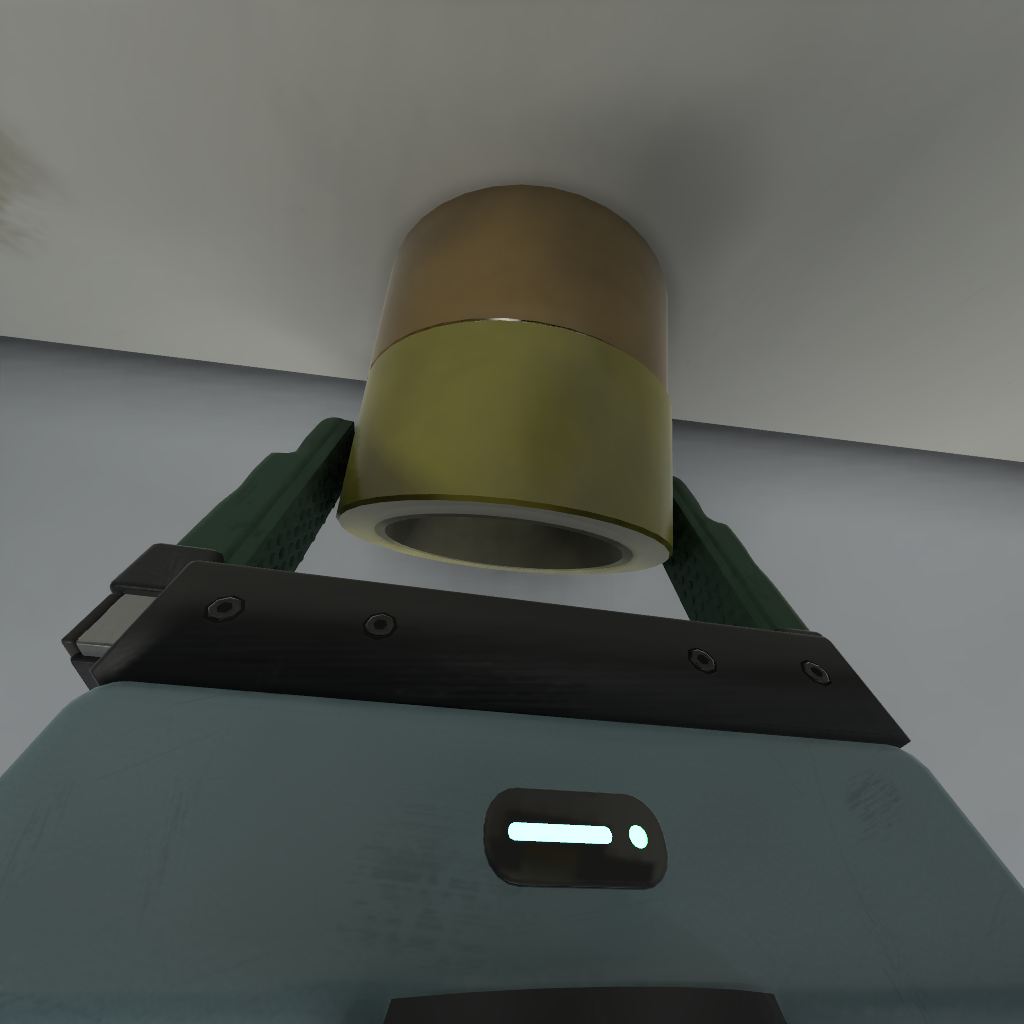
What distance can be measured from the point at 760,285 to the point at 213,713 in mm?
175

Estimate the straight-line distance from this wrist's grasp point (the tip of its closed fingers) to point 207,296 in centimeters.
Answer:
14.3

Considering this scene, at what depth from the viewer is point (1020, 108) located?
8.6cm

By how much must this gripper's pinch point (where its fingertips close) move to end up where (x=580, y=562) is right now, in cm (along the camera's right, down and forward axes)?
(2.8, 3.5, 0.5)

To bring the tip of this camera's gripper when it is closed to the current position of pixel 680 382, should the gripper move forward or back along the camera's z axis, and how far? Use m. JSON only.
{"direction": "forward", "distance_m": 0.035}

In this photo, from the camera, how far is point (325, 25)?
8.5cm

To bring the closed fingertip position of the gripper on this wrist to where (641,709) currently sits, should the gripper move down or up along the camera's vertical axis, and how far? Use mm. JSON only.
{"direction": "down", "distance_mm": 42}

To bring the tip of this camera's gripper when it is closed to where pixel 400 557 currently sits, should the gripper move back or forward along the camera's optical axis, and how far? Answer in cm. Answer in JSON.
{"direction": "forward", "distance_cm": 5.0}

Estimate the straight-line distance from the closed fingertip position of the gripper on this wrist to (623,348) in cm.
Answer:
6.2

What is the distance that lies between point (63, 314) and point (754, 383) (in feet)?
1.038

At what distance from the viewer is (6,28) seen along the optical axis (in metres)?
0.090

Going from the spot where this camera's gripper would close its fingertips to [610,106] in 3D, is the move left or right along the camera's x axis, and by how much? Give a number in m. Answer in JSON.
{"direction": "right", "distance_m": 0.024}

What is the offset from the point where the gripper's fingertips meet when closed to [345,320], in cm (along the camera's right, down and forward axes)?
(-6.9, -6.5, 1.8)

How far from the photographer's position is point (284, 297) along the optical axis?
161 millimetres

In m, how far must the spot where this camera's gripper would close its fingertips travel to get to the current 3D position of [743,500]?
0.146

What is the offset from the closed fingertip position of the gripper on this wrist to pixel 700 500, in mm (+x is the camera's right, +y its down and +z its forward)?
(104, 9, 68)

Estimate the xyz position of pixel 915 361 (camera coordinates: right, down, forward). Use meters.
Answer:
(0.159, -0.059, 0.159)

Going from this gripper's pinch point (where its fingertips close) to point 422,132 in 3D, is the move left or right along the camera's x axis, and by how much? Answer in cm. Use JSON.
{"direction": "left", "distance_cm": 2.1}

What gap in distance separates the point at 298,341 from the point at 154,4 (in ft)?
0.357

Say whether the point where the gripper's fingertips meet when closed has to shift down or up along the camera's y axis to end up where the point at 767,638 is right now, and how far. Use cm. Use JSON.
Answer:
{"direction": "down", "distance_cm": 3.8}
